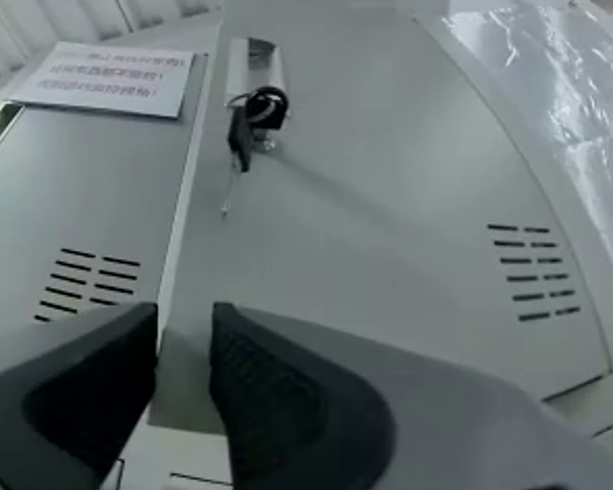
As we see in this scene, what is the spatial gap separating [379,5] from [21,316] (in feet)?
4.788

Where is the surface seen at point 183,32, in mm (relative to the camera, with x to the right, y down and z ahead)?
(-484, -915, 1075)

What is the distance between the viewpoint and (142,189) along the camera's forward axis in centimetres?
24.3

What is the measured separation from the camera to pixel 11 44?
0.977m

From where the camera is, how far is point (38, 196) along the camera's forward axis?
0.671ft

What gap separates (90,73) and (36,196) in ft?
0.643

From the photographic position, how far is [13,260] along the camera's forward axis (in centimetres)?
17.7

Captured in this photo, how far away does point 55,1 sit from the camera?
86.8 centimetres

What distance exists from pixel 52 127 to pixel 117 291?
20.1cm

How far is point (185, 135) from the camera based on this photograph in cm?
28.6

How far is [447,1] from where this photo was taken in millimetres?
1054

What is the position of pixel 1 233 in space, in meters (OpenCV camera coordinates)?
(-0.240, 0.008, 0.179)

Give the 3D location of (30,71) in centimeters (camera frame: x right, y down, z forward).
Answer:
(-34.4, -21.0, 25.1)

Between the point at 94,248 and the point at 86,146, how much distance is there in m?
0.117

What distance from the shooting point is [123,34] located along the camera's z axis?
1139mm

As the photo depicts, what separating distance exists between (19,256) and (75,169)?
0.320 ft

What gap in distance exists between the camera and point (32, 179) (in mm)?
207

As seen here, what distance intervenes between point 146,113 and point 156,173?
0.085 meters
